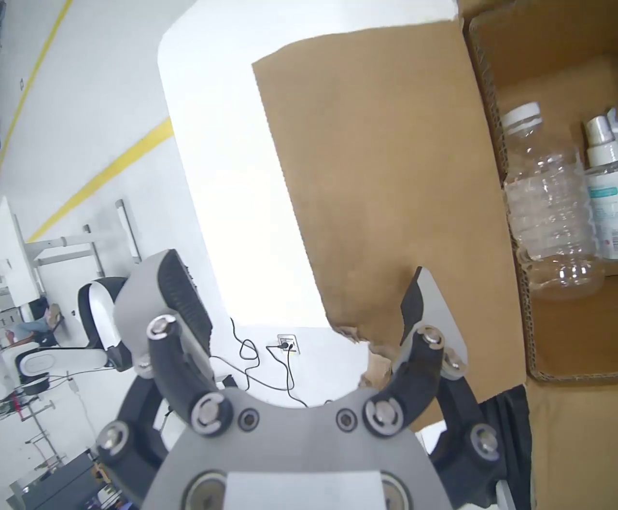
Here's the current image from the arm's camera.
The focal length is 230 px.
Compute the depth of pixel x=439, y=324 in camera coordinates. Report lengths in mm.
90 mm from the camera.

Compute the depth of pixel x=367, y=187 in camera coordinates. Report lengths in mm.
125 mm from the camera.

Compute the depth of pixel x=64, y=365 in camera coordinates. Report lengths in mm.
1338 mm from the camera.

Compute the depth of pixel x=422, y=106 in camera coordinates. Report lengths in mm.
124 mm from the camera.

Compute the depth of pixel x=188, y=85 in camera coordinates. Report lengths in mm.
410 mm from the camera.

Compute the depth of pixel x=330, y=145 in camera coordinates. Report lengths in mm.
122 mm from the camera.

